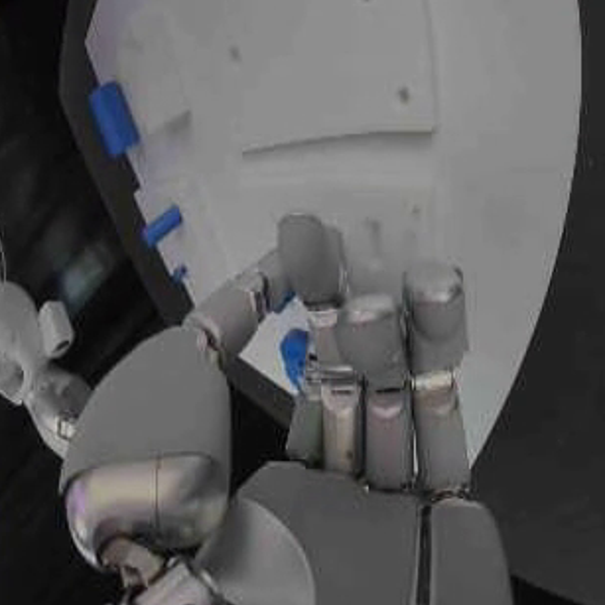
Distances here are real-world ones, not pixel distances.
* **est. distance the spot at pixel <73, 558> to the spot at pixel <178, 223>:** 39 in.
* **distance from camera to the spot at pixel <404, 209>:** 4 in.
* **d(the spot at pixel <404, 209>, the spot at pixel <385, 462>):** 3 in.
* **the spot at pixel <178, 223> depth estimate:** 9 in.
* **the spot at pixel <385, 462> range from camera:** 3 in.
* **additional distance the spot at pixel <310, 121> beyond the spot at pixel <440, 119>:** 1 in.
